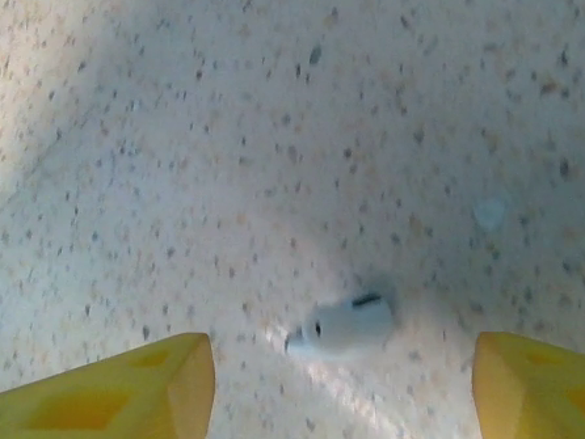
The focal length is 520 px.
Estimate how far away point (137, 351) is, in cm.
8.2
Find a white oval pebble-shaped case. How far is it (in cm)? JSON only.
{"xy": [354, 328], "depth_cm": 12.7}
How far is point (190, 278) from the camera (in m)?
0.16
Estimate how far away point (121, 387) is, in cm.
7.1
